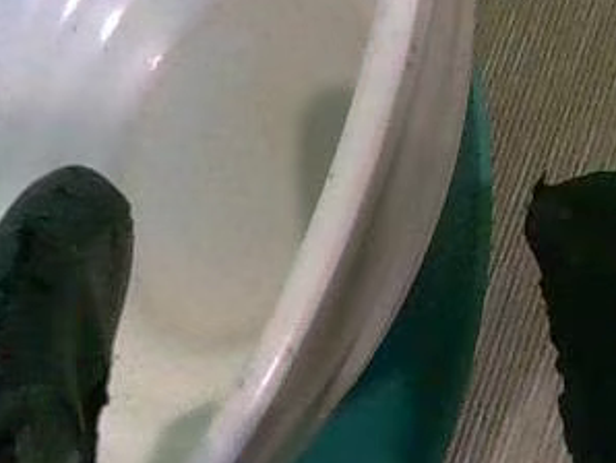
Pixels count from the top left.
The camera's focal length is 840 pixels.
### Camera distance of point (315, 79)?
15.5 cm

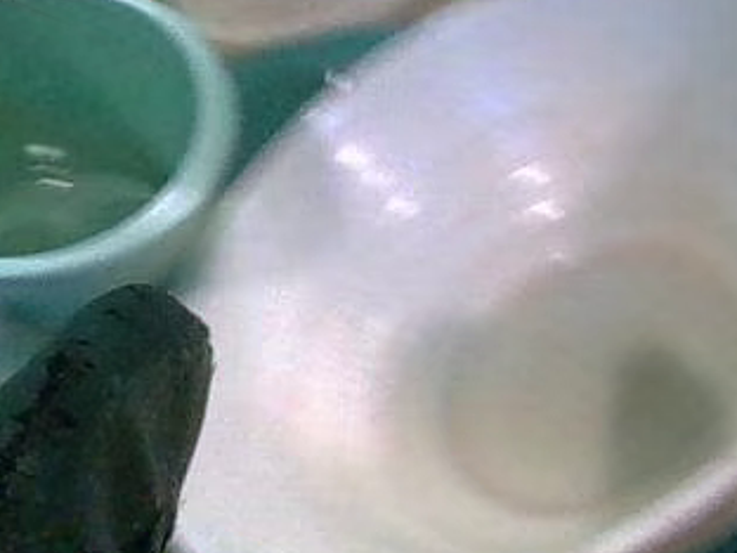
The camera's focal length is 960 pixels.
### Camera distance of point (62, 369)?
8.0 cm

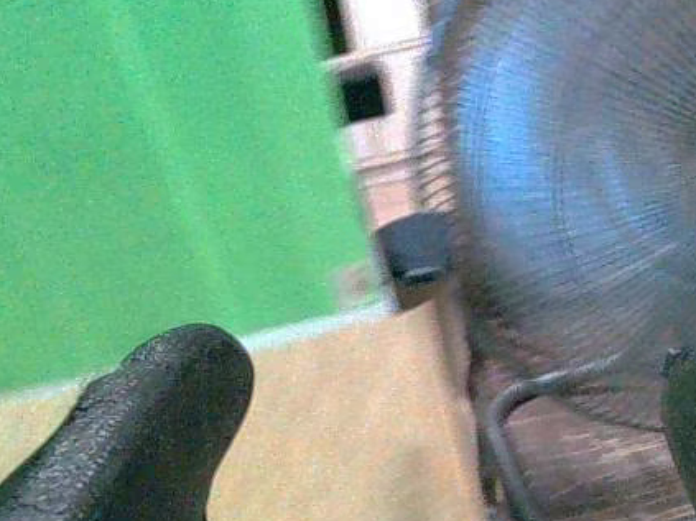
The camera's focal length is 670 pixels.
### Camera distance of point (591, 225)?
39.2 cm

